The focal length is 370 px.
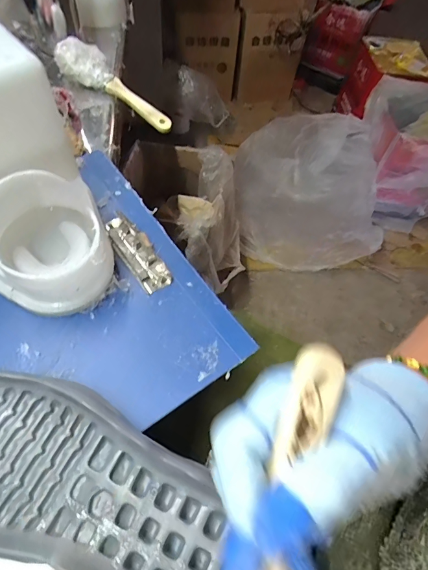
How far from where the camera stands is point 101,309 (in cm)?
34.7

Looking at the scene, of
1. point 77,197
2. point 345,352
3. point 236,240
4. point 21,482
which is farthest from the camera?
point 345,352

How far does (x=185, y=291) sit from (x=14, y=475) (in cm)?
20.5

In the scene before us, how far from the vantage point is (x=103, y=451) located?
27.3 centimetres

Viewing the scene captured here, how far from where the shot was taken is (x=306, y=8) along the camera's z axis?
1321 millimetres

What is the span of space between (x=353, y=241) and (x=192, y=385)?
3.538 feet

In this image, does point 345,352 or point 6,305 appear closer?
point 6,305

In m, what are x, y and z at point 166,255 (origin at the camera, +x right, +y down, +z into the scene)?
(-0.050, -0.031, 0.386)

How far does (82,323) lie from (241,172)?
963 mm

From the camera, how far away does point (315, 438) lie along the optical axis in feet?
0.51

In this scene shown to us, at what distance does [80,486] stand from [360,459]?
0.20 metres

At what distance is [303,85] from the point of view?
187.5cm

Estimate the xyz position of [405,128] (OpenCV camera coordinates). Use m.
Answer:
(0.614, -0.502, 1.183)

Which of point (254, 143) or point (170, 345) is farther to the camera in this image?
point (254, 143)

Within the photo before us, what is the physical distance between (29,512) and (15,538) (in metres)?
0.02

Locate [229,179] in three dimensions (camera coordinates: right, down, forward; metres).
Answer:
(0.041, -0.273, 0.951)

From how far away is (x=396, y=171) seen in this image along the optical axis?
3.999ft

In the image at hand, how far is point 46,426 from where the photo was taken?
28.3cm

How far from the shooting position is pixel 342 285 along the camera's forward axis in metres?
1.23

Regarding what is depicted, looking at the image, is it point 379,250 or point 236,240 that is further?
point 379,250

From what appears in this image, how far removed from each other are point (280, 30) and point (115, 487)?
1.66m

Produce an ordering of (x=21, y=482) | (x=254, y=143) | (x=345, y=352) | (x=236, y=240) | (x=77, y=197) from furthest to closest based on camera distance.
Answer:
(x=254, y=143) → (x=345, y=352) → (x=236, y=240) → (x=77, y=197) → (x=21, y=482)

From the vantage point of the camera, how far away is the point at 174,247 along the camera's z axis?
0.40 m
